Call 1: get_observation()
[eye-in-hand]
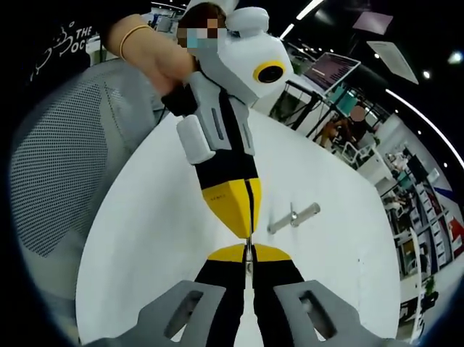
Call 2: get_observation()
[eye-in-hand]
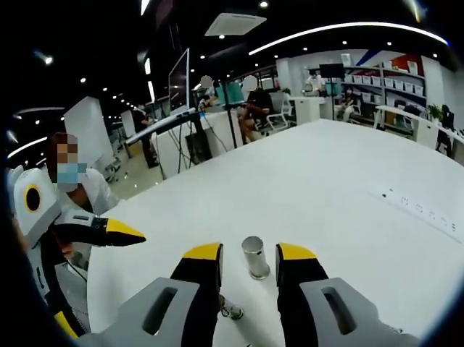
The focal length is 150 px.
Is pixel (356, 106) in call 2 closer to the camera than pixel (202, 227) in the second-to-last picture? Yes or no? no
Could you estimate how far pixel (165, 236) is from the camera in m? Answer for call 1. 0.174 m
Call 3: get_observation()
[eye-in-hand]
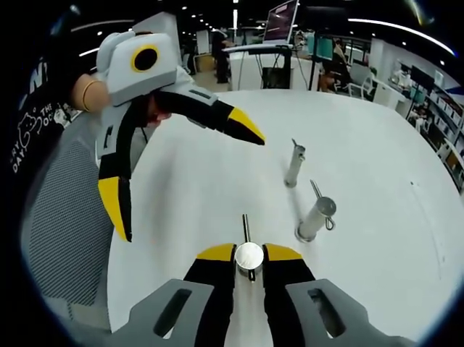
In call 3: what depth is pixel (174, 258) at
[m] 0.144 m
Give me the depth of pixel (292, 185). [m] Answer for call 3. 0.200 m
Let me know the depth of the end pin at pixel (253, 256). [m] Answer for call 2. 0.126 m
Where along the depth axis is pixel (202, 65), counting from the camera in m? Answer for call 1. 0.087 m
